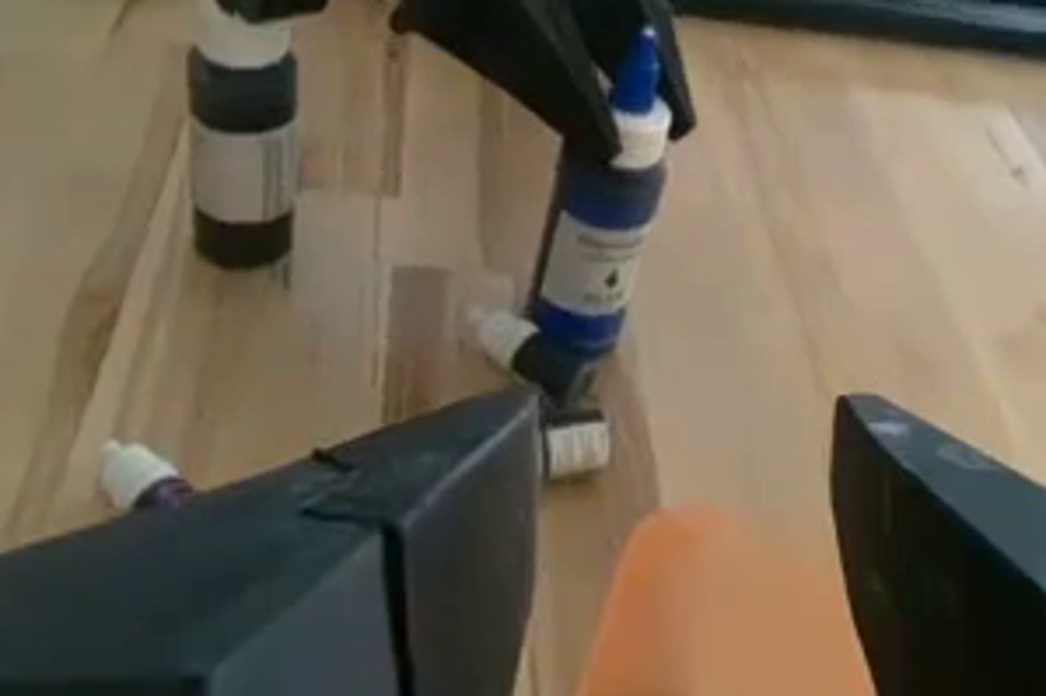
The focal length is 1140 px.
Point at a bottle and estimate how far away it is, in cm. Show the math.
Position in the image: (606, 190)
Edge pixels: (560, 347), (653, 31)
Size in the image = √((653 - 560)² + (347 - 31)²) = 329 px
Actual size ≈ 10.4 cm
Depth = focal length × actual size / size in the image = 1140 × 10.4 / 329 = 36.0 cm
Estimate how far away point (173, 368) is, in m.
0.351
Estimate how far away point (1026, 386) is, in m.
0.421
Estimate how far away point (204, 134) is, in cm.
36.0
